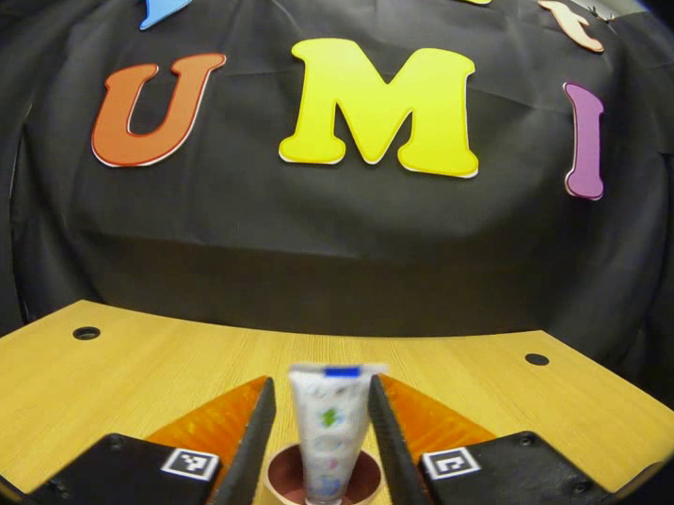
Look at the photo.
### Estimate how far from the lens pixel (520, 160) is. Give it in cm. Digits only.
48

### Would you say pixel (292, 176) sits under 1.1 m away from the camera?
yes

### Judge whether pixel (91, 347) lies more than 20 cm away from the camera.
yes

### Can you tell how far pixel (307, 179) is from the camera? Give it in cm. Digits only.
48

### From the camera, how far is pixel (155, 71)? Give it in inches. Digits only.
17

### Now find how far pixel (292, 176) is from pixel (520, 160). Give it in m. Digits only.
0.44

